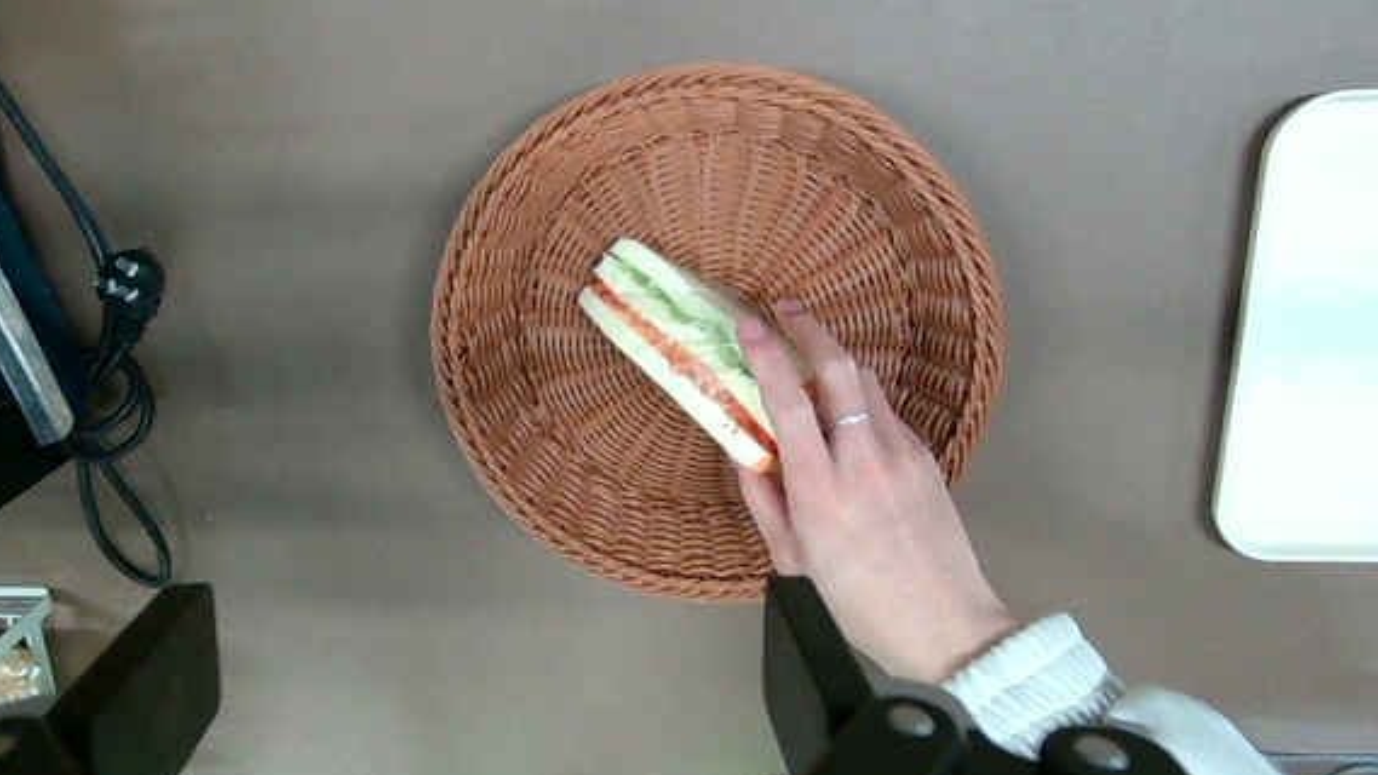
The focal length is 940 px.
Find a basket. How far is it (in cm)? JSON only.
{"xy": [761, 178], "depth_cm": 50.2}
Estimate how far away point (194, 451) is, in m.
0.60
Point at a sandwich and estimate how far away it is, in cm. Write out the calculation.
Position in the image: (669, 323)
Edge pixels: (661, 387), (740, 305)
Apparent size = √((740 − 661)² + (387 − 305)²) = 114 px
Physical size ≈ 5.7 cm
Distance = focal length × physical size / apparent size = 940 × 5.7 / 114 = 47.0 cm
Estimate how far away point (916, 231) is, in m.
0.48
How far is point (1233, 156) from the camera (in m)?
0.48
